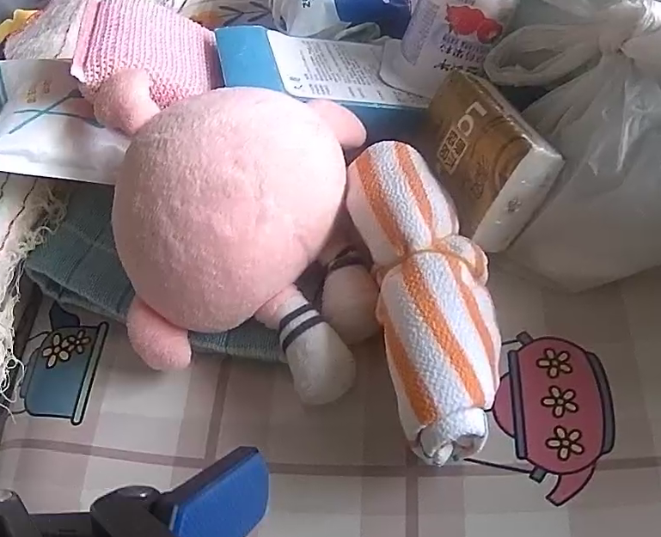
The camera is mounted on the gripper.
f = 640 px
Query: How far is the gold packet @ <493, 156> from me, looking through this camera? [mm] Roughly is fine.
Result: 255 mm
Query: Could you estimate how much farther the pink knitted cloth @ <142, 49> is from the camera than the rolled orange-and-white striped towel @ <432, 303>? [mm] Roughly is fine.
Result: 46 mm
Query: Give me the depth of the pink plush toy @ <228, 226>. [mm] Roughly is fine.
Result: 226 mm
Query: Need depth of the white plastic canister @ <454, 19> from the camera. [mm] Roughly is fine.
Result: 294 mm
